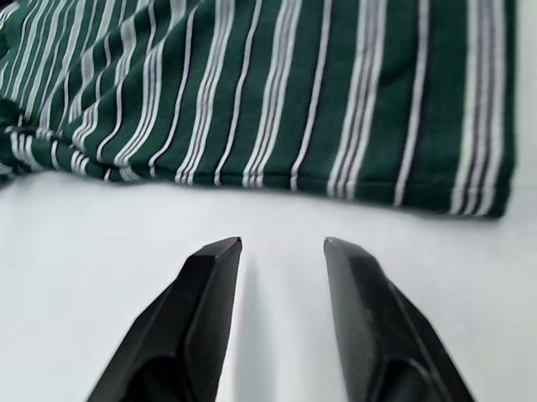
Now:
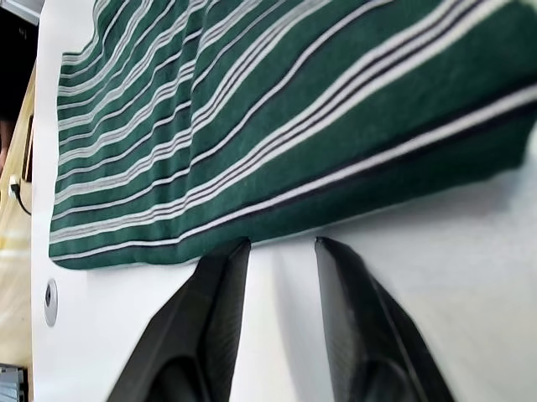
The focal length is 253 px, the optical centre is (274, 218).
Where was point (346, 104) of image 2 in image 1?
moved
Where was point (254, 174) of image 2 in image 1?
moved
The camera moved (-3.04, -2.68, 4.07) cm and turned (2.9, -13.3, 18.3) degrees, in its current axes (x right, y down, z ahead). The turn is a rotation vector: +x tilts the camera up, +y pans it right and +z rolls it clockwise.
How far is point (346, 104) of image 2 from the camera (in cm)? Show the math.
Same point in image 1: it moved, so can't triangulate
Depth by eye ≈ 8.5 cm
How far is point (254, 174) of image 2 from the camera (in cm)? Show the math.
Same point in image 1: it moved, so can't triangulate
Depth by eye ≈ 11.2 cm
